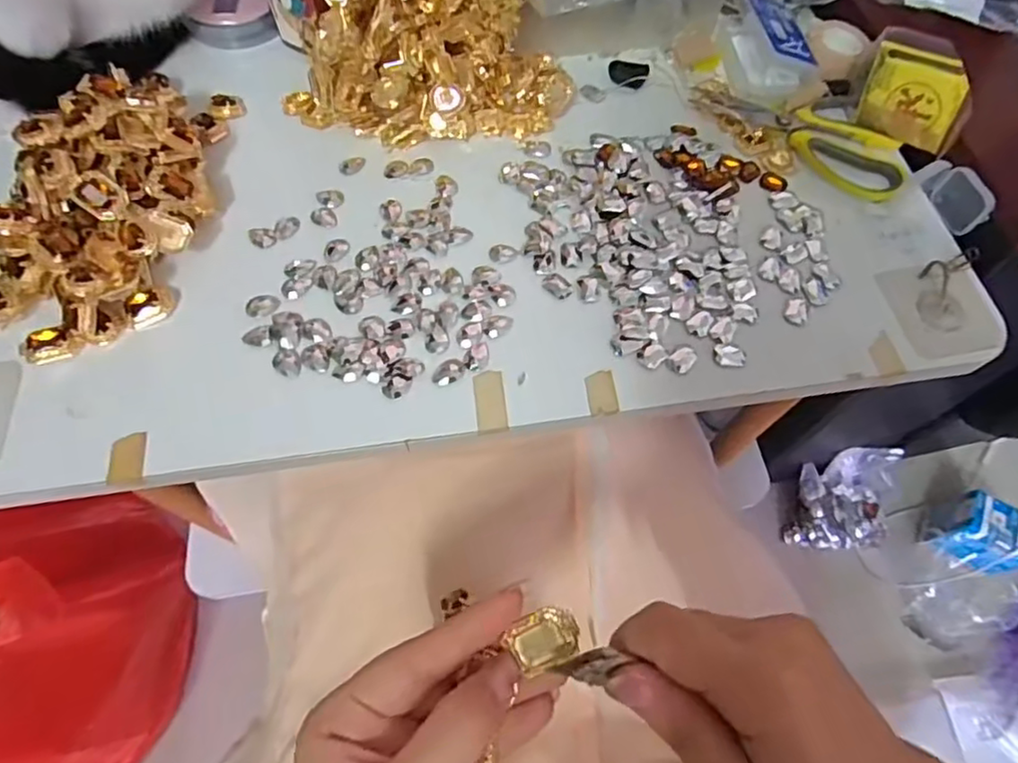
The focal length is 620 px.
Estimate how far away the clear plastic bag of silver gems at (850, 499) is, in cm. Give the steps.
Opposite edges: (784, 541), (902, 450)
Actual size ≈ 18.3 cm
Size in the image = √((902 − 784)² + (541 − 450)²) = 149 px
Depth = focal length × actual size / size in the image = 620 × 18.3 / 149 = 76.1 cm
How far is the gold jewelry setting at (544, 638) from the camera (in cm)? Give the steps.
Opposite edges: (514, 661), (574, 618)
Actual size ≈ 2.6 cm
Size in the image = √((574 − 514)² + (661 − 618)²) = 74 px
Depth = focal length × actual size / size in the image = 620 × 2.6 / 74 = 21.8 cm
